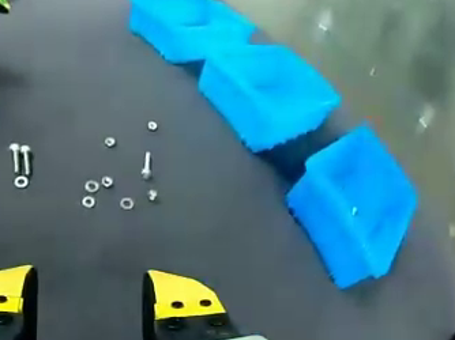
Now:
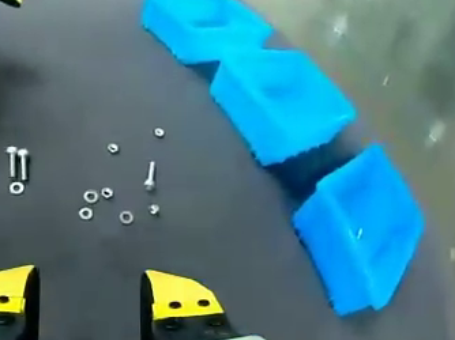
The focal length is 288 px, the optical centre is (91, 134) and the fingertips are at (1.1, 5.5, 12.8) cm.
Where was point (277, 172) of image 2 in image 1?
[268, 158]
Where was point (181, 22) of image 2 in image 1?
[167, 23]
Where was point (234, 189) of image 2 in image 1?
[227, 177]
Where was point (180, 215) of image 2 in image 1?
[178, 201]
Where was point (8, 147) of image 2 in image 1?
[11, 144]
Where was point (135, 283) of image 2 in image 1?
[137, 277]
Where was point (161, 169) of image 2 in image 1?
[156, 159]
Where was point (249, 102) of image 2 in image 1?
[237, 94]
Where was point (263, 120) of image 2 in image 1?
[251, 110]
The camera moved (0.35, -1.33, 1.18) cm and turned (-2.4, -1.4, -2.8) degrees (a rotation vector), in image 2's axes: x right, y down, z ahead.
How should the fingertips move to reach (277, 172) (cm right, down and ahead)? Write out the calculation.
In image 1: (268, 158)
Lens distortion: large, but it has little effect on this depth
With the camera's turn undone = (268, 158) rotated by (2.4, 1.4, 2.8) degrees = (276, 155)
Shift in y = 155 - 172 = -17 px
Pixels from centre = 155 - 134 = 21 px
Depth = (focal length × move down - pixels from centre × move ahead) / shift = (288 × (-1.33) - 21 × 1.18) / (-17) = (-383.04 - 24.78) / (-17) = -407.82 / (-17) = 24.0 cm
Right of the camera ≈ 18.3 cm
Down from the camera ≈ 3.7 cm
From the fingertips = (right, down, depth) - fingertips = (18.3, 3.7, 24.0) - (1.1, 5.5, 12.8) = (17.2, -1.8, 11.2) cm
If I closed now, would that point be between the fingertips? no
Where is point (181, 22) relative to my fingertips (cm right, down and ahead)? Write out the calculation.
In image 1: (167, 23)
Lens distortion: too large to triangulate
Estimated depth ≈ 29.8 cm
Right of the camera ≈ 10.3 cm
Down from the camera ≈ -12.8 cm
From the fingertips = (right, down, depth) - fingertips = (10.3, -12.8, 29.8) - (1.1, 5.5, 12.8) = (9.2, -18.3, 17.0) cm
If I closed now, would that point be between the fingertips? no
